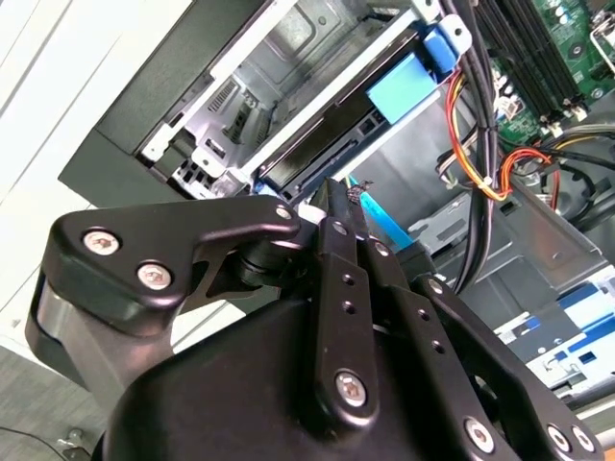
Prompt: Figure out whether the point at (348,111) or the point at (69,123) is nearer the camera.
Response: point at (348,111)

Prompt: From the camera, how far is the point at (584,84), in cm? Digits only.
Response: 30.7

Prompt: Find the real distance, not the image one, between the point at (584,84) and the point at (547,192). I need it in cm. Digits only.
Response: 9.1

